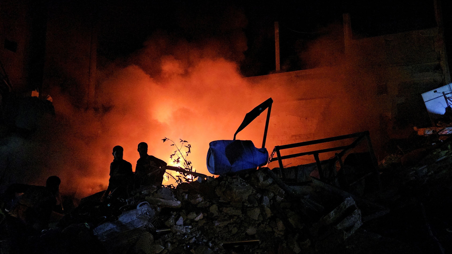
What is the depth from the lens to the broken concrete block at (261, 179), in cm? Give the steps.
Opposite edges: (252, 174), (268, 186)
Real size across the line of sight ≈ 34.1 cm
Apparent size = √((268 - 252)² + (186 - 174)²) = 20 px
Focal length ≈ 250 px
Distance from the camera = focal length · real size / apparent size = 250 · 34.1 / 20 = 426.2 cm
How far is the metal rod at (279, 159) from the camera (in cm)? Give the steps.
Opposite edges: (276, 147), (281, 171)
Real size across the line of sight ≈ 42.1 cm
Apparent size = √((281 - 276)² + (171 - 147)²) = 25 px
Distance from the camera = focal length · real size / apparent size = 250 · 42.1 / 25 = 421.0 cm
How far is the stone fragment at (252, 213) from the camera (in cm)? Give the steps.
Opposite edges: (246, 212), (260, 212)
Real size across the line of sight ≈ 19.1 cm
Apparent size = 260 - 246 = 14 px
Distance from the camera = focal length · real size / apparent size = 250 · 19.1 / 14 = 341.1 cm
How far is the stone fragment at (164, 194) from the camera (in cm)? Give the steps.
Opposite edges: (153, 194), (176, 199)
Real size across the line of sight ≈ 35.5 cm
Apparent size = √((176 - 153)² + (199 - 194)²) = 24 px
Distance from the camera = focal length · real size / apparent size = 250 · 35.5 / 24 = 369.8 cm
